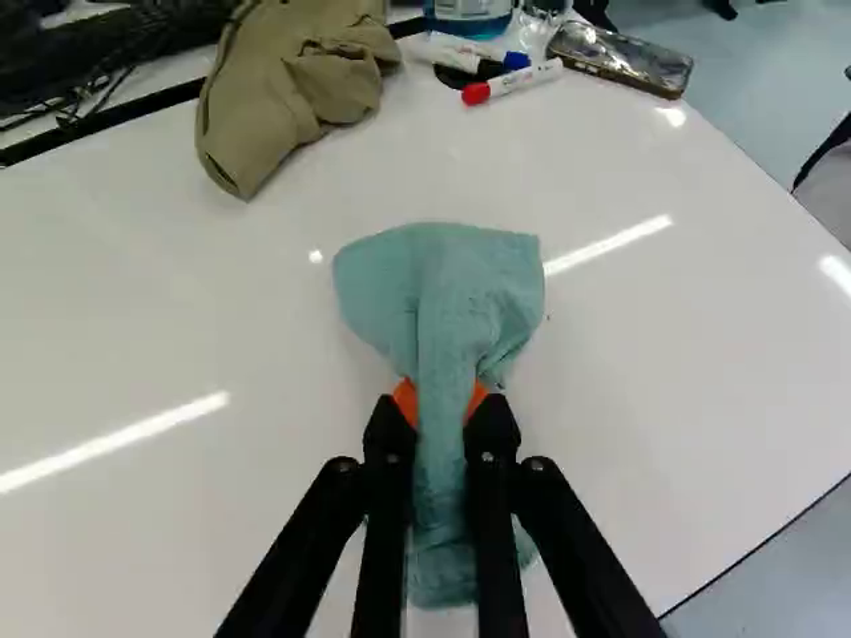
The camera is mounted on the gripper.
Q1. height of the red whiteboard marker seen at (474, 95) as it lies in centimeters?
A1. I'd say 1.7 cm.

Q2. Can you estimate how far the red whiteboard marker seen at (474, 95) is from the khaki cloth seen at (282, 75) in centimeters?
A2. Approximately 19.3 cm.

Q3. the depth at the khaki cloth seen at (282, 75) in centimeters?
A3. 30.5 cm from the camera.

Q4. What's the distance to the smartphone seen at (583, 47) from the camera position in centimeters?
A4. It's about 36.6 cm away.

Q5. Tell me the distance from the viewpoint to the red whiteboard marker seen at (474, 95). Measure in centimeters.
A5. 33.5 cm from the camera.

